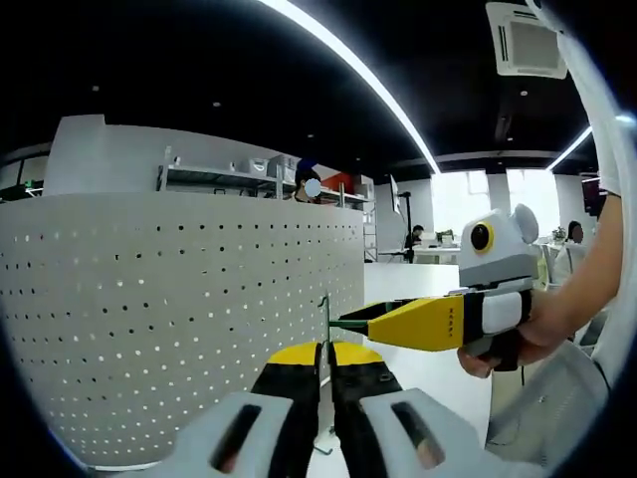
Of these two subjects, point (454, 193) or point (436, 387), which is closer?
point (436, 387)

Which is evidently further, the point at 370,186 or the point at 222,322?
the point at 370,186

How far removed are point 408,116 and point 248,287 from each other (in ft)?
9.869

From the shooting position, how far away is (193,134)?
7.222ft

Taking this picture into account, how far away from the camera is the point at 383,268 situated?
1.781 m

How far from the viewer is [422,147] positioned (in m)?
3.222

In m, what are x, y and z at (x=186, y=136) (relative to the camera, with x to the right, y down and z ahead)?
(-1.790, -1.419, 2.123)

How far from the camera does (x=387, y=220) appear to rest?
16.651ft

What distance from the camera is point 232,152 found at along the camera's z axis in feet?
8.870

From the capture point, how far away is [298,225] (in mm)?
332

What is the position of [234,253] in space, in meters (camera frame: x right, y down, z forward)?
(-0.107, 0.012, 0.245)

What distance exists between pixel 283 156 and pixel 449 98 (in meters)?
2.724

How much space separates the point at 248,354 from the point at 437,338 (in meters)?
0.255

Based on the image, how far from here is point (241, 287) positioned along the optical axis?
9.93 inches

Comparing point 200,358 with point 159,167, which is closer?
point 200,358

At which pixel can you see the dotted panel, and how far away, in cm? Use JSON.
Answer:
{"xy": [179, 318], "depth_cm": 18.5}

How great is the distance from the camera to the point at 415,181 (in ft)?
16.544

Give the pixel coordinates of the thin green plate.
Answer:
(327,328)

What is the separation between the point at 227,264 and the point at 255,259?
0.138 ft
